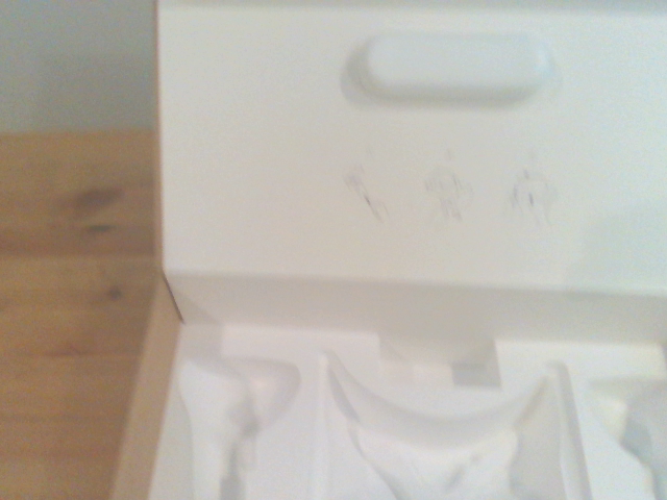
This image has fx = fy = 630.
**the depth at the surface at [138, 177]? (in centimeters) Roughly is fine.**
68 cm

**How far is the surface at [49, 197] from me, looking through this camera? (in centimeters) Roughly is fine.**
66 cm

**How far does the surface at [23, 455] lie from the point of view of this shot? (in centimeters) Roughly is fine.**
51 cm

**What distance separates the surface at [21, 386] from the surface at [23, 455]? (in centimeters) Roughly is fine.**
6 cm

